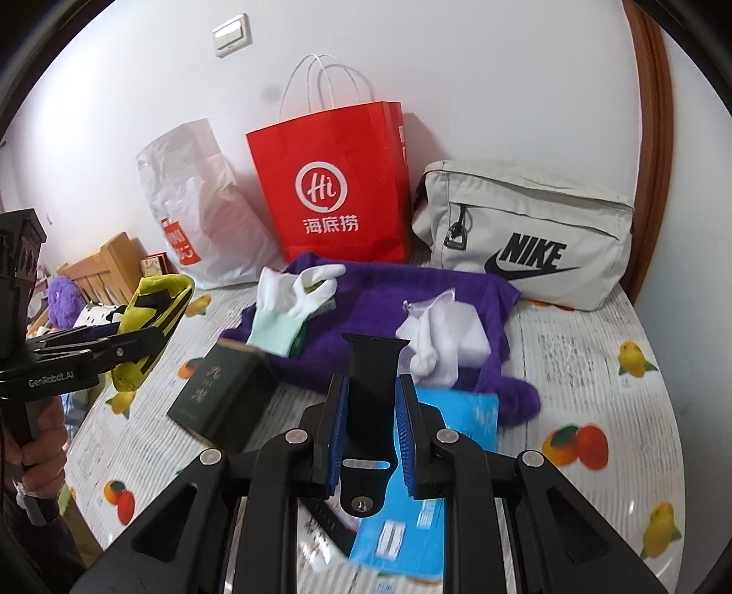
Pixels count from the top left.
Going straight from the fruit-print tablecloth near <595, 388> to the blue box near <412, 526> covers 10.2 inches.
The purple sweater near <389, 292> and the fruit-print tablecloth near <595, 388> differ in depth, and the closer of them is the fruit-print tablecloth.
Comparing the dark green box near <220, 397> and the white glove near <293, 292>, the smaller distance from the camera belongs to the dark green box.
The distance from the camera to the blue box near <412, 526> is 5.6 inches.
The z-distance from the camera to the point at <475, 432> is 7.4 inches.
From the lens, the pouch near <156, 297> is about 6.9 inches away.
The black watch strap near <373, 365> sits 4.9 inches from the camera.
